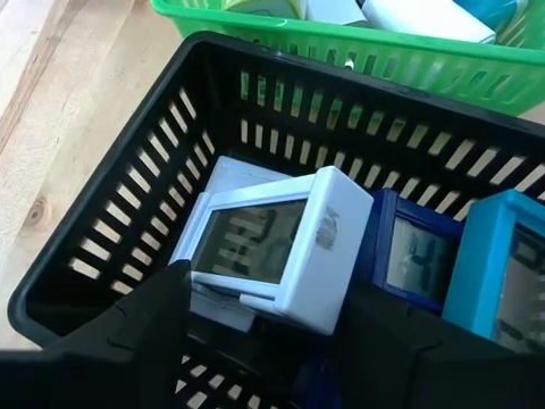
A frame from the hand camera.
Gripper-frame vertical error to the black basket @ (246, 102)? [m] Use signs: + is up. 0.045
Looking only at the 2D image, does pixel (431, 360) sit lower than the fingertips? yes
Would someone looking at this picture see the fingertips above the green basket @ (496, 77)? no
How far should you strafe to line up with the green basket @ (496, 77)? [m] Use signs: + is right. 0.083
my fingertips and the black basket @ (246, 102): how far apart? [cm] 6.8
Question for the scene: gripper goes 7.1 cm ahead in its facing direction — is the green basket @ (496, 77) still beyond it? no
